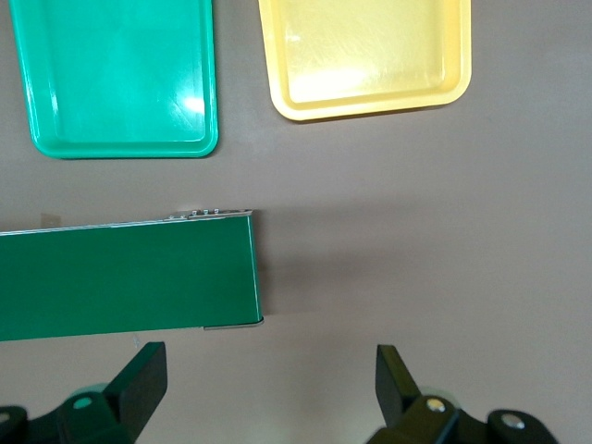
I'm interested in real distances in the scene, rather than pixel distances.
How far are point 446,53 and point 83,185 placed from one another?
54.4 cm

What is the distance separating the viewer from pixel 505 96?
0.497 m

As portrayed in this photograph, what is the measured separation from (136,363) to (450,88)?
49.3 cm

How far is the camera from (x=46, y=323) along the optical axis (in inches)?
19.02

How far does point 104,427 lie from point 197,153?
1.406 ft

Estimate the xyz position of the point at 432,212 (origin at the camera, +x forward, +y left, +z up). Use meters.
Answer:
(0.529, -0.199, 0.017)

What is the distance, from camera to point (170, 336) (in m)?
0.569

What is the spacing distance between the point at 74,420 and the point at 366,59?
50.1cm

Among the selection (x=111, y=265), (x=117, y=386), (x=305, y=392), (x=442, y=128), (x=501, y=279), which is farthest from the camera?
(x=305, y=392)

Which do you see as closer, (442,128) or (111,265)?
(111,265)

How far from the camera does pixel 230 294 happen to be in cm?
48.3

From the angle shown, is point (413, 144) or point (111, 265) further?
point (413, 144)

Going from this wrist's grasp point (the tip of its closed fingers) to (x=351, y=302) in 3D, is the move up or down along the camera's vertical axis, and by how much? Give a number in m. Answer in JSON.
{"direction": "down", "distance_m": 0.063}

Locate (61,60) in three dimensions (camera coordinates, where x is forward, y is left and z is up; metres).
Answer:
(0.484, 0.324, 0.223)

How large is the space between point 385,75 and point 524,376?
0.532 metres

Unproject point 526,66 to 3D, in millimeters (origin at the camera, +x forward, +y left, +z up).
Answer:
(489, -315, 217)

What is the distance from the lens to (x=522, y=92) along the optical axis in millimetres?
496

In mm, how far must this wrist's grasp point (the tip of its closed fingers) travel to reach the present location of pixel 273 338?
425

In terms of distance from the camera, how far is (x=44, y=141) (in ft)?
1.600

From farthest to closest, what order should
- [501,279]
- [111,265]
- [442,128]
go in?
[501,279]
[442,128]
[111,265]

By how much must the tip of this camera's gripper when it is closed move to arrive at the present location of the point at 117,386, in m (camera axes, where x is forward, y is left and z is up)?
(-0.048, 0.048, 0.007)

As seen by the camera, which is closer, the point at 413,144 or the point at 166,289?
the point at 166,289

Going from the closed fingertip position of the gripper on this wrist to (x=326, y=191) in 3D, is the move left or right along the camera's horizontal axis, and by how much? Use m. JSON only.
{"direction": "right", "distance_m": 0.052}

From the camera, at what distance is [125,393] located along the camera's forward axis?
0.114m

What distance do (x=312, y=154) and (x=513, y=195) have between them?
30.4cm

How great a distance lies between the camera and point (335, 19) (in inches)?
18.69

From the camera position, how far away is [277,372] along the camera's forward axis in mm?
582
